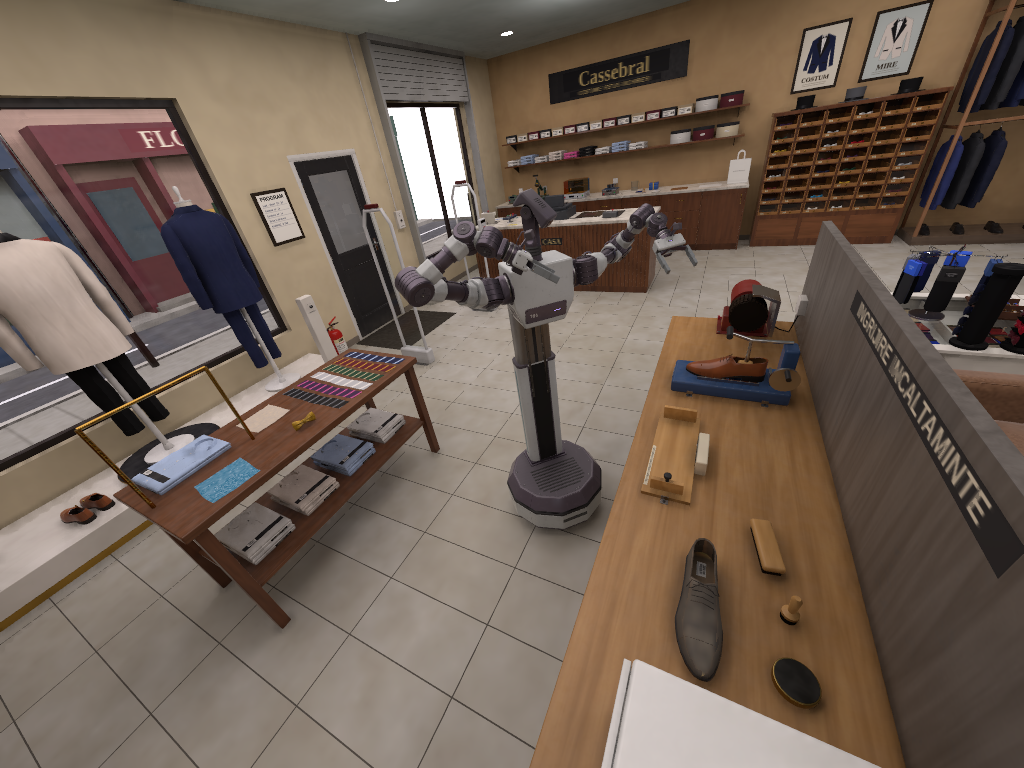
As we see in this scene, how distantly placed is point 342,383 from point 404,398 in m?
1.248

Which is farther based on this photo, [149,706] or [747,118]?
[747,118]

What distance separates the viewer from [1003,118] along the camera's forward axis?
4.036 meters

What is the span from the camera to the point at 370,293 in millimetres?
4865

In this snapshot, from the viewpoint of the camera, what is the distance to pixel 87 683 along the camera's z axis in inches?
68.76

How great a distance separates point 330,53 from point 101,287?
3.353m

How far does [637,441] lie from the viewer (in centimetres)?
144.8

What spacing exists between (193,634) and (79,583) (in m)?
1.053

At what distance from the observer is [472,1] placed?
12.436 feet

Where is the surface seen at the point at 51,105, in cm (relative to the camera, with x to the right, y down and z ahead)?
(-301.2, -182.1, 243.6)

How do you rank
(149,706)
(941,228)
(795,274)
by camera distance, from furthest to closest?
(941,228) → (795,274) → (149,706)

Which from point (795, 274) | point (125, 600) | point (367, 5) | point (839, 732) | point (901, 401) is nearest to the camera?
point (839, 732)

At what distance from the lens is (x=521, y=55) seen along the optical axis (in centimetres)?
609.7

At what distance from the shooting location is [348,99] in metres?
4.204

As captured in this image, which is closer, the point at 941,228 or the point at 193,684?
the point at 193,684

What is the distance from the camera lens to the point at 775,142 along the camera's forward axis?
500.6 cm

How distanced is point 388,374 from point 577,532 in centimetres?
142.2

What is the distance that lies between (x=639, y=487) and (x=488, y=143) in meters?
7.250

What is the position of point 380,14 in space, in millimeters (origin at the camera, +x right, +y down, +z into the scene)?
(-1318, -3703, 3732)

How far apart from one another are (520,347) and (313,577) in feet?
5.567

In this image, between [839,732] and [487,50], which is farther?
[487,50]

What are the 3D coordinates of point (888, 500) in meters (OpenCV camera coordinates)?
(0.866, 0.268, 0.857)

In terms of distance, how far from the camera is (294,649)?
1745mm
